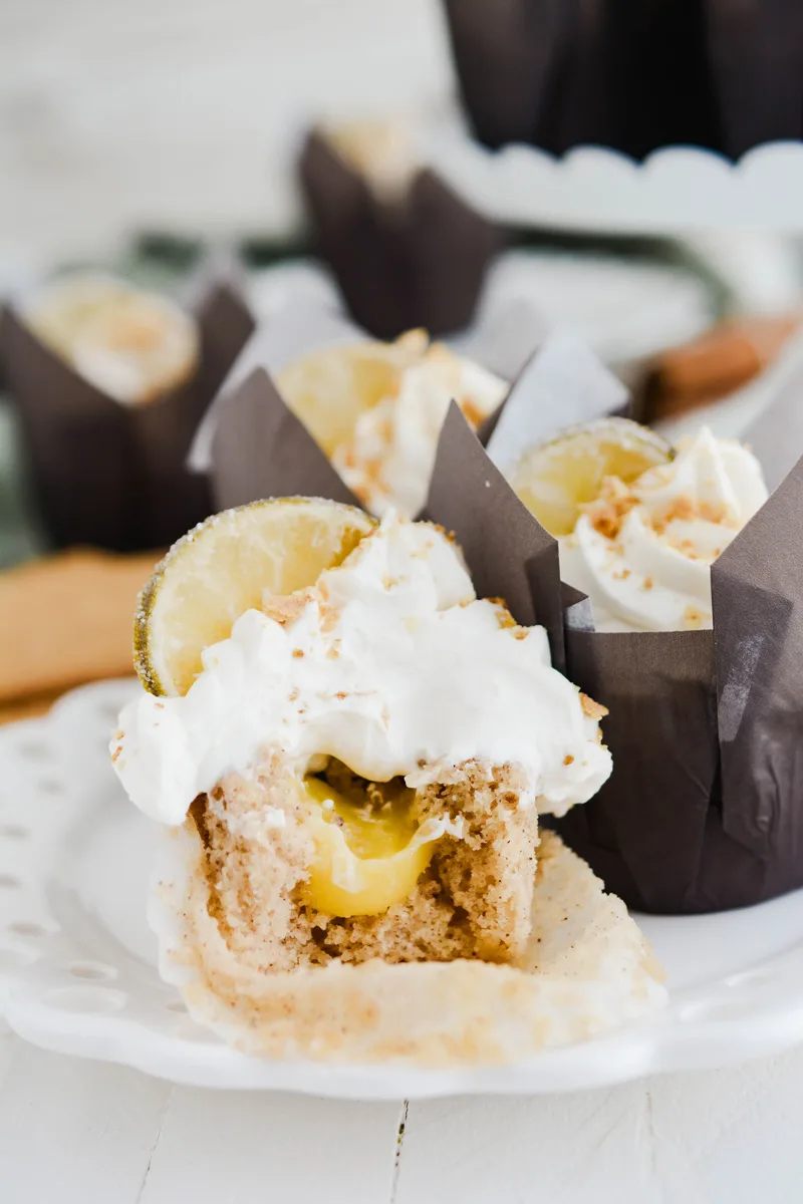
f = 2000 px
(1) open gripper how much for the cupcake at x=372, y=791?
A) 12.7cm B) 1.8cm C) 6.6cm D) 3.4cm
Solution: C)
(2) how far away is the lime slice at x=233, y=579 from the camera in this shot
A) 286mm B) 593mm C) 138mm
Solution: A)
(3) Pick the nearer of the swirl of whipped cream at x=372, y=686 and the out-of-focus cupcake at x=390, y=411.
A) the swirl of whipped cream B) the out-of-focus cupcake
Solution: A)
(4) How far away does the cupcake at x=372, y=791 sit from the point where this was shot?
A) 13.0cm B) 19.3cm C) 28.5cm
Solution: C)
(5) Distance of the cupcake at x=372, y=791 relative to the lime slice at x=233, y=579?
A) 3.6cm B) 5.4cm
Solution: A)
